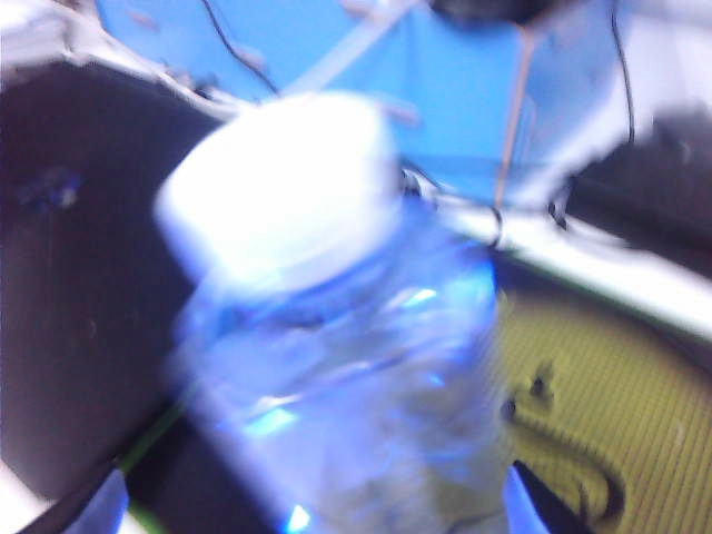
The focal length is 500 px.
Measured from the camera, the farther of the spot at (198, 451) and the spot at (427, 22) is the spot at (427, 22).
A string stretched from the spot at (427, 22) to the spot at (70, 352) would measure 0.27 m.
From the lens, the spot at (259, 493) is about 0.22 m away.
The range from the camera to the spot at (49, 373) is 0.25 m.
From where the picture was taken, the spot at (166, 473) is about 0.23 m away.
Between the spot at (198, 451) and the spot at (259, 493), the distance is 0.04 m.
